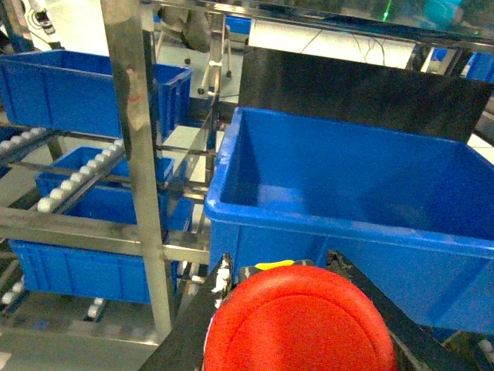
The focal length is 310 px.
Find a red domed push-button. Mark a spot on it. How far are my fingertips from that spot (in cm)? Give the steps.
Where the fingertips would meet: at (280, 263), depth ≈ 10.0 cm
Red domed push-button: at (300, 325), depth ≈ 6.3 cm
Ahead = object depth − fingertip depth = 6.3 − 10.0 = -3.7 cm
Right of the fingertips ≈ 0.1 cm
Down from the fingertips ≈ 0.4 cm
Straight-line distance = √(ahead² + right² + down²) = √((-3.7)² + 0.1² + 0.4²) = 3.7 cm
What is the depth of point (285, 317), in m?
0.063
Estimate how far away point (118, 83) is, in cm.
33.5
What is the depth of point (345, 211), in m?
0.657
